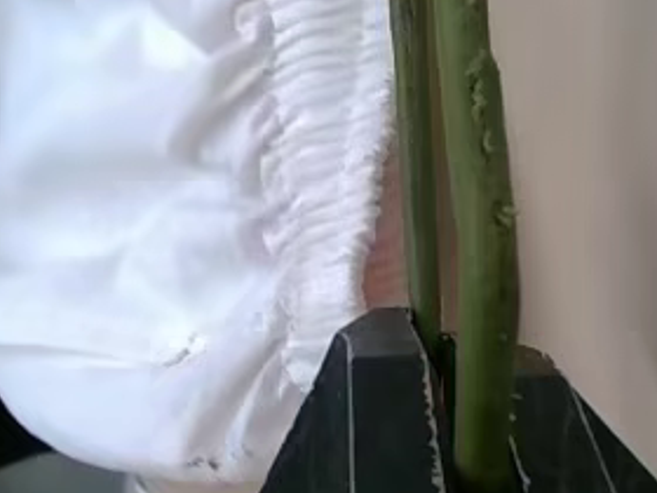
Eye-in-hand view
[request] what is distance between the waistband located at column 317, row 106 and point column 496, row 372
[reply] 0.100m
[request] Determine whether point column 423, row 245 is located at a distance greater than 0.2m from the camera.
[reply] no
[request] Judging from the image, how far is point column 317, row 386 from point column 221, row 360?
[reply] 0.115m
